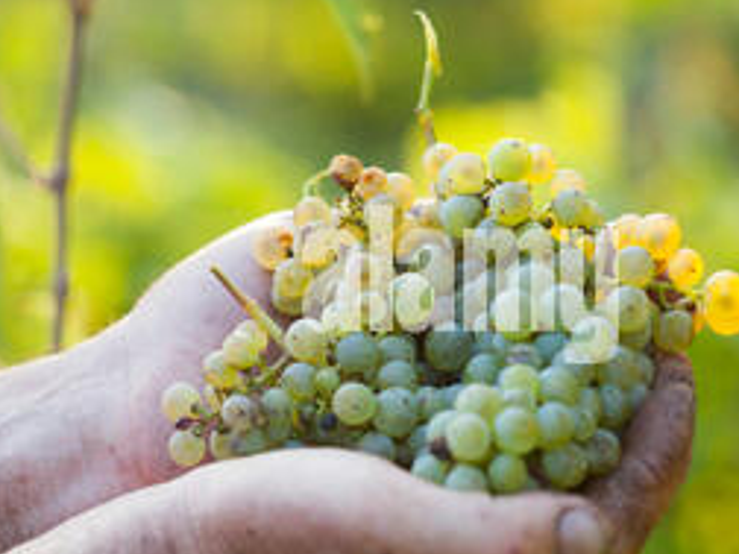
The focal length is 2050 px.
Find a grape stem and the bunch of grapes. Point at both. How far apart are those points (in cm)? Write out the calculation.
Grape stem: pixel (429, 77), depth ≈ 65.9 cm
Bunch of grapes: pixel (456, 326), depth ≈ 63.0 cm
Gap across the image ≈ 8.0 cm
Depth gap = 65.9 − 63.0 = 2.9 cm
Distance = √(gap across the image² + depth gap²) = √(8.0² + 2.9²) = 8.5 cm
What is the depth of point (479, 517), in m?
0.56
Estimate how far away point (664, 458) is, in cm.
61.0
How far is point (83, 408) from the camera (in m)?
0.73
